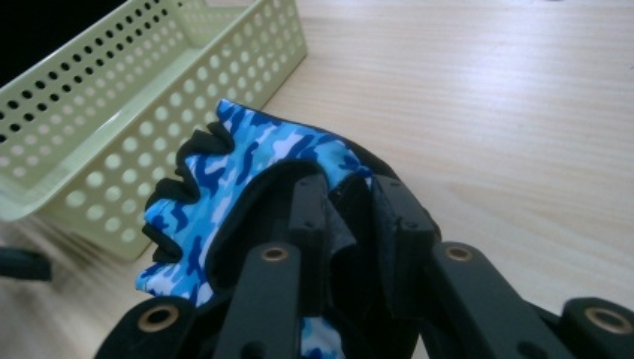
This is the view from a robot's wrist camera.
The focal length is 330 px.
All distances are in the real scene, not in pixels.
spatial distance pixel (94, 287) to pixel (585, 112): 367 millimeters.
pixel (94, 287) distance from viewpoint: 236 millimeters.
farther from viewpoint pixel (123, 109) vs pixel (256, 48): Pixel (123, 109).
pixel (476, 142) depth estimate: 228 millimeters.
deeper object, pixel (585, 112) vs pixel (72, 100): Pixel (72, 100).
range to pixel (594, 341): 48 millimeters.
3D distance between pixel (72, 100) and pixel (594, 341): 432 millimeters.
